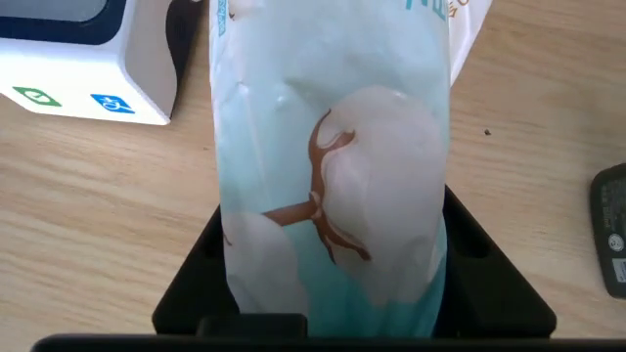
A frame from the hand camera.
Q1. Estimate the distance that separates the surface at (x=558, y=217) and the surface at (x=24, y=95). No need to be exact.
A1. About 30 centimeters.

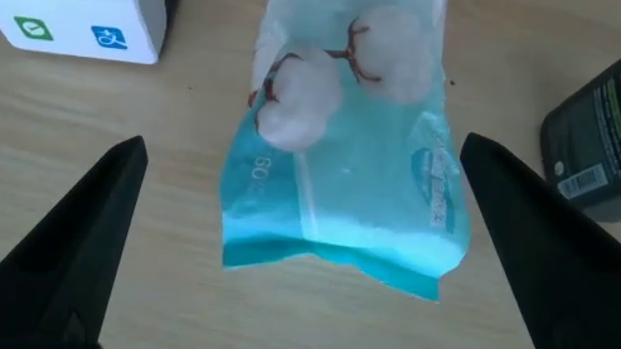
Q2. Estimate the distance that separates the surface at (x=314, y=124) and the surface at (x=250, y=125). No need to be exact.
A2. About 3 centimeters.

